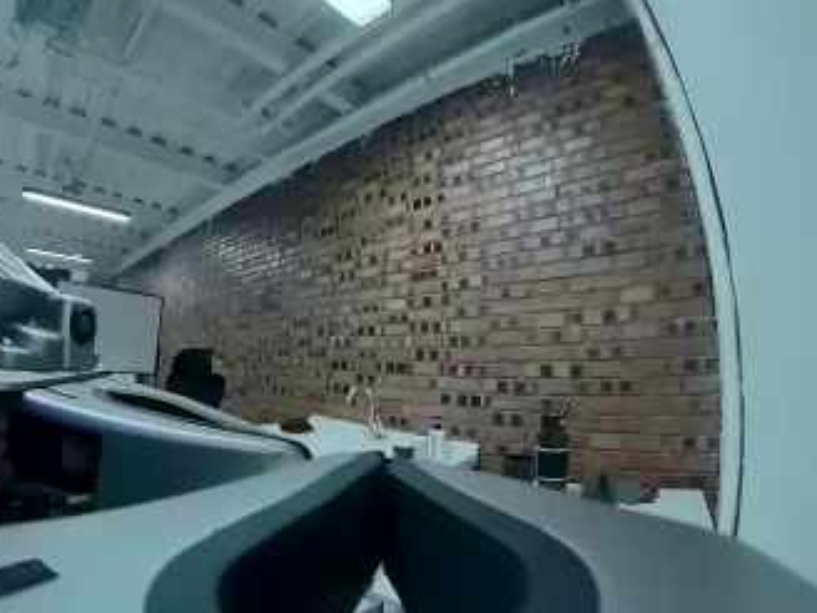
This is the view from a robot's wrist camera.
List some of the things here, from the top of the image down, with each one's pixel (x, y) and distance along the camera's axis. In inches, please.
- whiteboard: [128, 322]; 143.3 in
- black office chair: [190, 375]; 75.4 in

